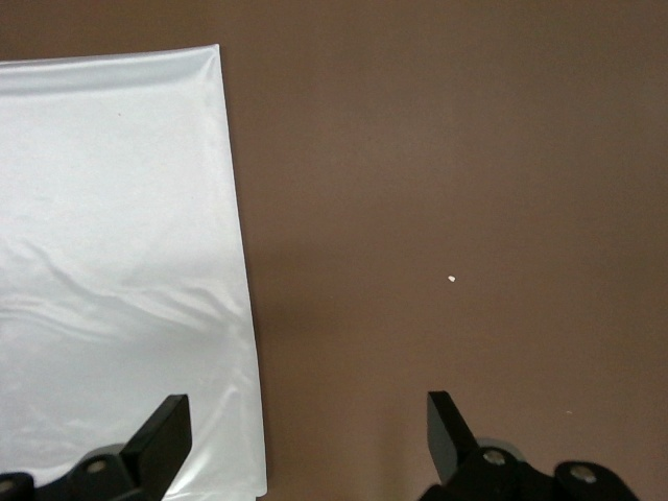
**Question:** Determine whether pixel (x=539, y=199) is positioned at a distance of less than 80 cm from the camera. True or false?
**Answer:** True.

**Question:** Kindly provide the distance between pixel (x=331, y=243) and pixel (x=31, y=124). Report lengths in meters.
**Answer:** Somewhere around 0.448 m.

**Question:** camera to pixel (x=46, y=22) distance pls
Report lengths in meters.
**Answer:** 0.539 m, roughly.

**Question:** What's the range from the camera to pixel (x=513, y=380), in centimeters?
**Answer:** Looks like 62.6 cm.

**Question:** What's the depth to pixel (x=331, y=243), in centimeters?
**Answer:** It's 59.1 cm away.

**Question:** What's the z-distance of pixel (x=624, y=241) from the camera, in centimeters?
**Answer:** About 59.9 cm.

